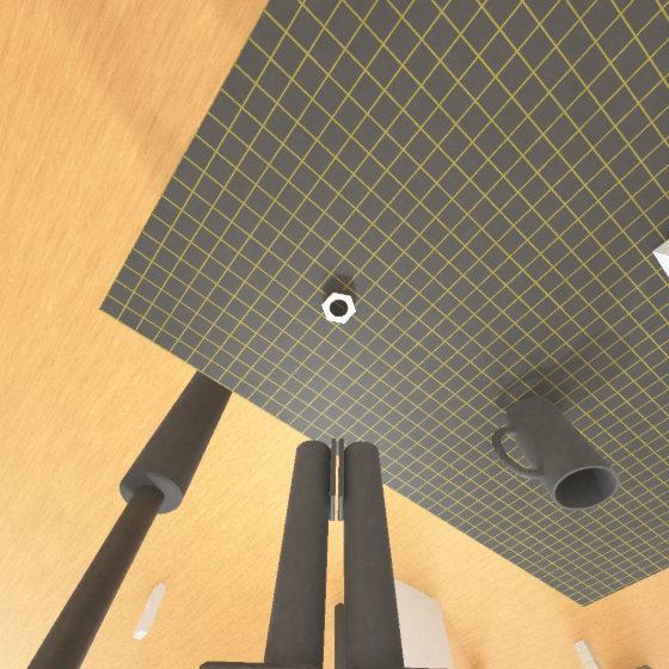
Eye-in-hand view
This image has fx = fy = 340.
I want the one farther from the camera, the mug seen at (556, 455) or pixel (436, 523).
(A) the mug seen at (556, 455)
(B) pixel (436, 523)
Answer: (B)
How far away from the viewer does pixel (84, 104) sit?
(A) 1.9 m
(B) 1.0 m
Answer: (B)
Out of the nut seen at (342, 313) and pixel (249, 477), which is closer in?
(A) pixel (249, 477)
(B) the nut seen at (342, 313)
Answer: (B)
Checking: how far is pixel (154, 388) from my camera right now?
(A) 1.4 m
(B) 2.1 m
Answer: (A)
